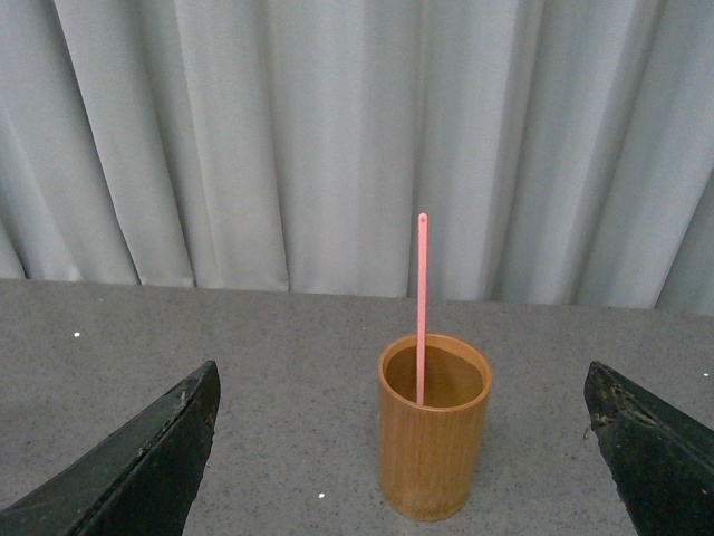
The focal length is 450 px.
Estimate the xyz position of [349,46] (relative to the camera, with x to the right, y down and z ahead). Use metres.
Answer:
(-0.009, -0.249, 0.485)

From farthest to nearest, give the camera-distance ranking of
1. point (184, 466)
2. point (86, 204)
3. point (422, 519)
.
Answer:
point (86, 204), point (422, 519), point (184, 466)

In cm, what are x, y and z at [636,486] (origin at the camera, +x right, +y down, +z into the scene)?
(5.3, 4.0, 8.3)

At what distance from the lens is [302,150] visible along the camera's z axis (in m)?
0.566

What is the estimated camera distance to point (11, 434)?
1.424ft

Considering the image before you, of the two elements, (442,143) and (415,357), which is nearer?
(415,357)

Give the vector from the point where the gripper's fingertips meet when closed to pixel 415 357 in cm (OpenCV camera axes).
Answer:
(3.9, 4.5, 25.6)

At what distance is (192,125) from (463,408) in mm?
442

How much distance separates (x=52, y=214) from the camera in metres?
0.614

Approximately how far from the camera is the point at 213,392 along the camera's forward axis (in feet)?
0.315

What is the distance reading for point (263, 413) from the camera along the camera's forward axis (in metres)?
0.454

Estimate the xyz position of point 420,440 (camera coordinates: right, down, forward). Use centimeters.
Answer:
(4.4, 11.7, 31.0)

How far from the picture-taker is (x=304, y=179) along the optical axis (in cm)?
58.5

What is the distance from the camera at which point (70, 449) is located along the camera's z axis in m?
0.418

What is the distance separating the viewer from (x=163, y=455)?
75 millimetres

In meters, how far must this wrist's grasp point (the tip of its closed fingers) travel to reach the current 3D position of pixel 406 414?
0.219

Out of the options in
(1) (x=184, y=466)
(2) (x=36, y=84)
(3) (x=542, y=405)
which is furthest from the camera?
(2) (x=36, y=84)

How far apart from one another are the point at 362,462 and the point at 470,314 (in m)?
0.277

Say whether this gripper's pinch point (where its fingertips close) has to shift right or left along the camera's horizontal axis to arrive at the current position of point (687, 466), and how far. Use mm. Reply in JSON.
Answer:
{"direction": "right", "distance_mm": 46}

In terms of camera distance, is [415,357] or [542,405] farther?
[542,405]

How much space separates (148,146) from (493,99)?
420 millimetres

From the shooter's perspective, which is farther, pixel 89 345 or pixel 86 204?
pixel 86 204

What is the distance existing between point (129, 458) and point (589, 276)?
70.3 centimetres

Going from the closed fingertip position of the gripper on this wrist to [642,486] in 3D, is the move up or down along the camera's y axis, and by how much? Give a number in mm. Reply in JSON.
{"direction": "down", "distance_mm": 17}

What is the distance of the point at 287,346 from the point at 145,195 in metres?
0.271

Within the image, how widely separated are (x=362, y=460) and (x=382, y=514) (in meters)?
0.053

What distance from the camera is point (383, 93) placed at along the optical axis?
0.502 metres
